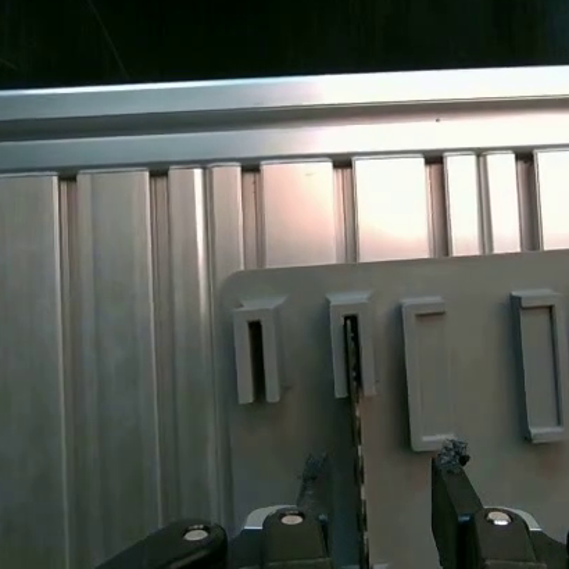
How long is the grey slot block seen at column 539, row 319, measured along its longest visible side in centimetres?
Estimated 6.0 cm.

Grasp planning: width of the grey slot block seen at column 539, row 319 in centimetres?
1.9 cm, roughly.

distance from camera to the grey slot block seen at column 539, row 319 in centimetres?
The camera is 22.1 cm from the grey slot block seen at column 539, row 319.

